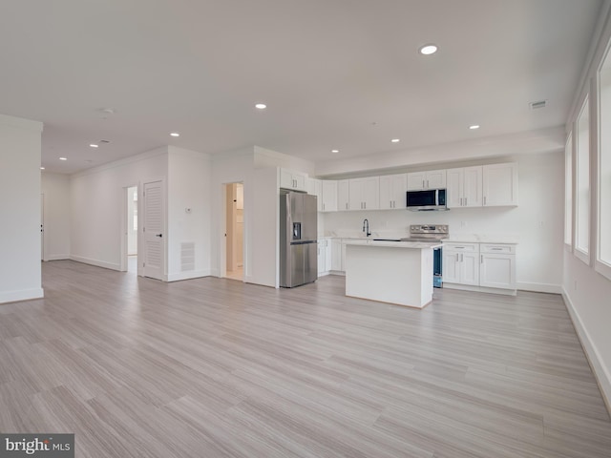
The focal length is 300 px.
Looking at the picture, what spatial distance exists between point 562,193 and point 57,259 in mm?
13192

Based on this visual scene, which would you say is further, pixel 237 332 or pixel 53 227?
pixel 53 227

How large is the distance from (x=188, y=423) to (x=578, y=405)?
255 cm

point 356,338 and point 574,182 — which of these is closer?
point 356,338

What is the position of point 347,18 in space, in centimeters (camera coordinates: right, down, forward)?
(33, -163, 232)

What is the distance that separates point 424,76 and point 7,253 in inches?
245

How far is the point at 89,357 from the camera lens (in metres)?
2.72

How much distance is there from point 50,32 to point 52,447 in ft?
10.0

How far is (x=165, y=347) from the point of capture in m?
2.94

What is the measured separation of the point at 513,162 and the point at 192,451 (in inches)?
243

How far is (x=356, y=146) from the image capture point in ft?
20.1

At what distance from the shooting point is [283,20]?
2.35 metres

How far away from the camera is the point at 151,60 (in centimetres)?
292

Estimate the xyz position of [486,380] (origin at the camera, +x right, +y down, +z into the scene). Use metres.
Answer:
(1.40, 1.17, 2.33)

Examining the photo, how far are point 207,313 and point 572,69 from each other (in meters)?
4.99

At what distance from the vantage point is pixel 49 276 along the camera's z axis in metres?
6.90

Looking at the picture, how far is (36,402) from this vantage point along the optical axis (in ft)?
6.65

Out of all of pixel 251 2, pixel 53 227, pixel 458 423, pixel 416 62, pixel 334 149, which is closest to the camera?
pixel 458 423

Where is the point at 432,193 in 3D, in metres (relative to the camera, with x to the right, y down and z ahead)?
(2.50, -0.70, 5.90)

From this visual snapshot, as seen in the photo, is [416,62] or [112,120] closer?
[416,62]

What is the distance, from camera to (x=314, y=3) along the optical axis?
7.09 feet

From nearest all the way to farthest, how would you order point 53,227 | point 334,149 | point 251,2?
point 251,2
point 334,149
point 53,227

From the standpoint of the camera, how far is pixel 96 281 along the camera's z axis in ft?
20.5
